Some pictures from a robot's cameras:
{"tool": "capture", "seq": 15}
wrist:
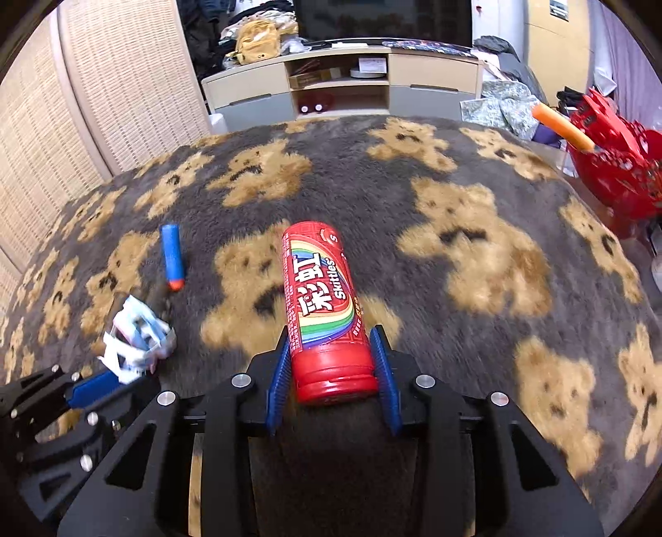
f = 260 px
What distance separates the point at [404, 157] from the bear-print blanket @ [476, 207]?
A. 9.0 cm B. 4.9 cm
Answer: A
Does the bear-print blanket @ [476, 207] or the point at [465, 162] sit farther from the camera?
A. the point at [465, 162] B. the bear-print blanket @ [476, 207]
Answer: A
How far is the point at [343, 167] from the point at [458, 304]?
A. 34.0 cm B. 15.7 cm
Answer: B
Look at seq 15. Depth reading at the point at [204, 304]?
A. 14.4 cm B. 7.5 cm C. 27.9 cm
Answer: A
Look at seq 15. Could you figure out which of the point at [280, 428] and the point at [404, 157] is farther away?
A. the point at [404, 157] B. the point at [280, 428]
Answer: A
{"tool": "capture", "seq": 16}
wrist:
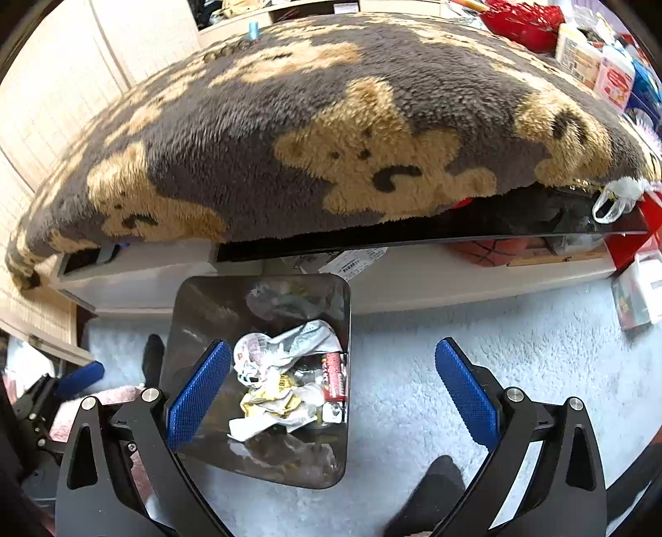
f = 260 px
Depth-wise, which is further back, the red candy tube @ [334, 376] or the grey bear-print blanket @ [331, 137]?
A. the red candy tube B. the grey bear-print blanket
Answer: A
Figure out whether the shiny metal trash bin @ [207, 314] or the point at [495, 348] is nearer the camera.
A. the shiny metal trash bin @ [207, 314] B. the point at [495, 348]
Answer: A
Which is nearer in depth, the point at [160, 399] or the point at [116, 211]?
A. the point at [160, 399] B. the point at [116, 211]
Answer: A
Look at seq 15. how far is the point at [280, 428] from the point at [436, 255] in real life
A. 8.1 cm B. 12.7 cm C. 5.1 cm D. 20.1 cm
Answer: B
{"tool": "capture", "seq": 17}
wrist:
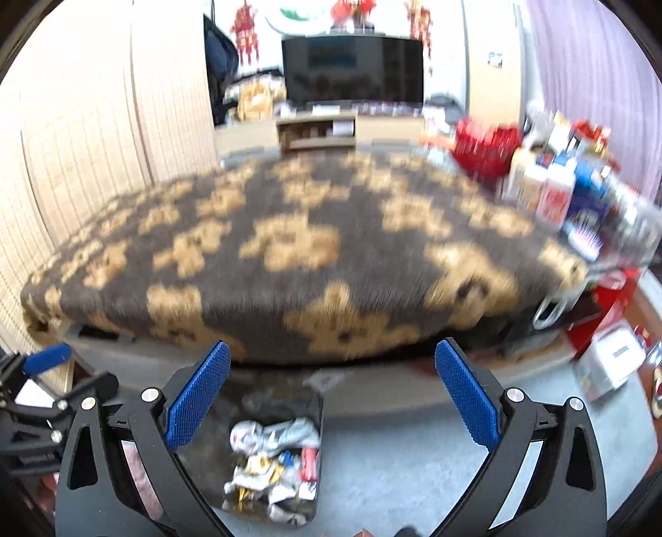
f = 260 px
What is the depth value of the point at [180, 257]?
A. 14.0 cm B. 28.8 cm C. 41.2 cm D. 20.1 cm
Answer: B
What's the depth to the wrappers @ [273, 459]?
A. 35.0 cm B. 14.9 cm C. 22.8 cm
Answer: A
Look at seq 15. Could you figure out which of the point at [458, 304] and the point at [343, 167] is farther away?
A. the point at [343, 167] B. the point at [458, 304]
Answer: A
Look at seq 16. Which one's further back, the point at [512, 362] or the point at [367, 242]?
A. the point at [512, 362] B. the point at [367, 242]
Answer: A
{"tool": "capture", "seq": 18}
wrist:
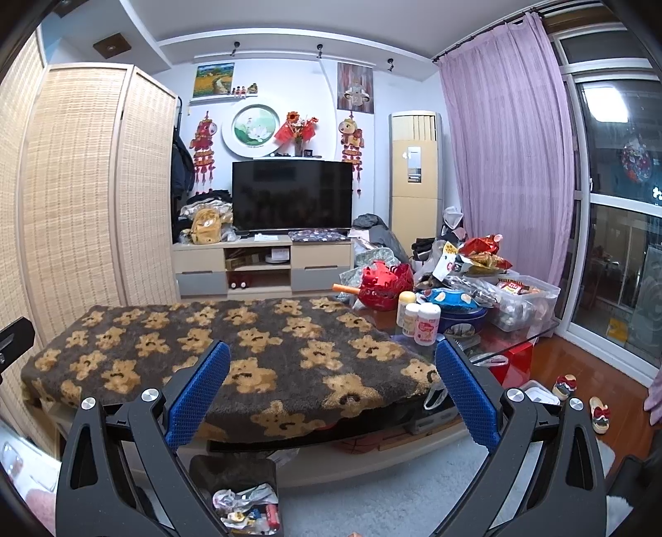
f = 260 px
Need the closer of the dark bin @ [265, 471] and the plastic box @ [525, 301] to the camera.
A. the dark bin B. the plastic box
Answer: A
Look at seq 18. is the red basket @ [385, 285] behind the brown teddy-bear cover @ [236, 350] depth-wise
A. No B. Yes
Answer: B
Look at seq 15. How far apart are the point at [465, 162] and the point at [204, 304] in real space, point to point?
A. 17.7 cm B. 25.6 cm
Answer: B
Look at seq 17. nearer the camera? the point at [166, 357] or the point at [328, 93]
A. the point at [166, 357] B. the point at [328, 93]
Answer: A
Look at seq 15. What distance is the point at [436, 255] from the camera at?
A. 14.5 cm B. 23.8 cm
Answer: A
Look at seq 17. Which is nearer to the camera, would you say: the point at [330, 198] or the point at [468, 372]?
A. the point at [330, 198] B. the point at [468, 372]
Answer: B
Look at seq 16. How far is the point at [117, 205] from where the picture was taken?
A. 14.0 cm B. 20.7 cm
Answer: A
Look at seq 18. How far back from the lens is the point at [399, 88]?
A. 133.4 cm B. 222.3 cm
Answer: B
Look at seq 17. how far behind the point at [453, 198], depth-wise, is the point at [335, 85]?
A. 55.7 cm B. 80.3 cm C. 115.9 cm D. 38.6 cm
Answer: C
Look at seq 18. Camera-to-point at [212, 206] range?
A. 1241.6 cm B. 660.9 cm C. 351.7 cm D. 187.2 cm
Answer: D
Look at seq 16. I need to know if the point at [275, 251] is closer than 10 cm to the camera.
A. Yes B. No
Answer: B
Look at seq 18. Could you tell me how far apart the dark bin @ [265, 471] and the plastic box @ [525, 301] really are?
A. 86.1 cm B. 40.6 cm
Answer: A
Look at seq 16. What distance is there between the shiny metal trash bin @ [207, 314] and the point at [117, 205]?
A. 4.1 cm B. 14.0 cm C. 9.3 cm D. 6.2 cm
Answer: B
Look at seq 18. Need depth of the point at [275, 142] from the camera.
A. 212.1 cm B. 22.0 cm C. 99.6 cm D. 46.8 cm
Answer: A
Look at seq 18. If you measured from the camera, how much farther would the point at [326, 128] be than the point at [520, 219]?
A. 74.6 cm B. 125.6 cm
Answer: A
